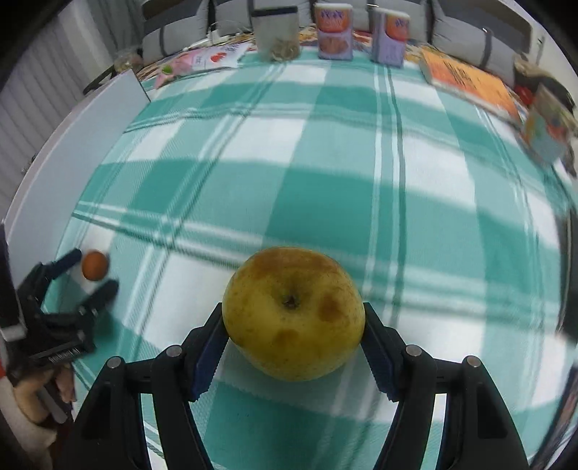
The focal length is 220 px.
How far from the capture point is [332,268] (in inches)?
3.72

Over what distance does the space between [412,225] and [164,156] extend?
0.273 meters

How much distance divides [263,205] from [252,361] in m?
0.118

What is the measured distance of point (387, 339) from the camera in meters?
0.078

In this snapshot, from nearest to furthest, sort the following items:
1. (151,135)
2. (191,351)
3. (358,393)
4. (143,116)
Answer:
(191,351), (358,393), (151,135), (143,116)

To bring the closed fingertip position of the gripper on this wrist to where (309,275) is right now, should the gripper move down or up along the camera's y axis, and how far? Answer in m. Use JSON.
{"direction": "up", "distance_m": 0.026}

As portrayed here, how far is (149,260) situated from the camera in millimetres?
166

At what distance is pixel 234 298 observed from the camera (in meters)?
0.089

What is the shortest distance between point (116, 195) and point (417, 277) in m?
0.329

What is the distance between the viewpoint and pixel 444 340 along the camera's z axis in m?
0.116

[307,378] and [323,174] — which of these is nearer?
[307,378]

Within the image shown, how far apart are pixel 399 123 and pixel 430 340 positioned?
218 millimetres

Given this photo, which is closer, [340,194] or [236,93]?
[340,194]

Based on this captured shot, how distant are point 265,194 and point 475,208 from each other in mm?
191

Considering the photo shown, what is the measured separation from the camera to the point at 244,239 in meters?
0.163

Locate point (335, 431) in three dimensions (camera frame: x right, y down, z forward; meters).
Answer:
(0.027, 0.114, 0.103)

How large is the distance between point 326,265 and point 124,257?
19.2cm

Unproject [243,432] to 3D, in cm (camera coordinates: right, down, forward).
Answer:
(-3.2, 12.1, 10.7)

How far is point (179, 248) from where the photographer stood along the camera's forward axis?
16.6 centimetres

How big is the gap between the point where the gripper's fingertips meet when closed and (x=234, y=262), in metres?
0.057

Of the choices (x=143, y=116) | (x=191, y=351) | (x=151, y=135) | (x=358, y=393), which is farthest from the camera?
(x=143, y=116)

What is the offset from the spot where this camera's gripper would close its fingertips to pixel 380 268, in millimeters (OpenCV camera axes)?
(59, -23, 13)

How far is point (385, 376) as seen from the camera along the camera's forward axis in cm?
6.7

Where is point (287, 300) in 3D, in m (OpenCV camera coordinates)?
(-0.002, 0.021, 0.087)

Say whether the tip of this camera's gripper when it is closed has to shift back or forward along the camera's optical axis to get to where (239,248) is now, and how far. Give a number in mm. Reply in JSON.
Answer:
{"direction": "forward", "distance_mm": 31}

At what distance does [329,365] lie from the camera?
0.084 meters

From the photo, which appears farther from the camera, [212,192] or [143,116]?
[143,116]
